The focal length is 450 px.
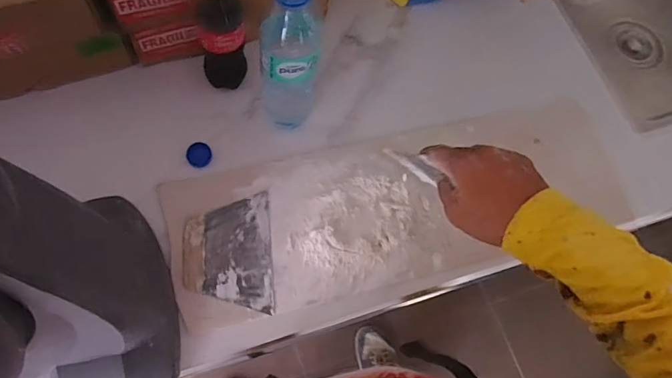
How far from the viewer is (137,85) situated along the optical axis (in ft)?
2.078

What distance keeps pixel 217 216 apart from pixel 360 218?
0.173 meters

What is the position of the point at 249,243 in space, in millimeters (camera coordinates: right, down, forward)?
(-105, 65, 529)

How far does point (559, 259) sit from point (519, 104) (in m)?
0.350

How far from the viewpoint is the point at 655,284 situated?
1.083 feet

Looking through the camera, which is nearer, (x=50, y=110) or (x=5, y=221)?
(x=5, y=221)

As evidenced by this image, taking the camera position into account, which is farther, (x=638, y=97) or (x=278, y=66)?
(x=638, y=97)

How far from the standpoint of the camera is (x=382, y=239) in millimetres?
534

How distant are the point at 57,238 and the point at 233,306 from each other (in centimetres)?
27.4

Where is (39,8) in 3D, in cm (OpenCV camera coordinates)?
(-33.3, -20.4, 46.7)

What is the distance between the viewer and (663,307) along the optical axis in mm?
324

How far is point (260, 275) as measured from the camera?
520mm

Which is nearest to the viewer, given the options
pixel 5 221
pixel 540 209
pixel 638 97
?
pixel 5 221

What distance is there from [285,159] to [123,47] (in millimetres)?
256

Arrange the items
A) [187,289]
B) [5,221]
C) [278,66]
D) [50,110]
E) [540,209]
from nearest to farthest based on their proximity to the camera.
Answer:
[5,221], [540,209], [278,66], [187,289], [50,110]

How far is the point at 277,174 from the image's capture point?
56.6cm

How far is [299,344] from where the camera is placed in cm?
140.3

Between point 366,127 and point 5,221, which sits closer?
point 5,221

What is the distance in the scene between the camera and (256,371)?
4.473 feet

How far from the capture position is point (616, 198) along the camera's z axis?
63.5 cm

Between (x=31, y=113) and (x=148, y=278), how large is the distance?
34.8cm

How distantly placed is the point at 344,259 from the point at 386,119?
0.205 m

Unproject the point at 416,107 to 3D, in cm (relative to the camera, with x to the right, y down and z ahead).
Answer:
(10.8, -11.3, 63.0)
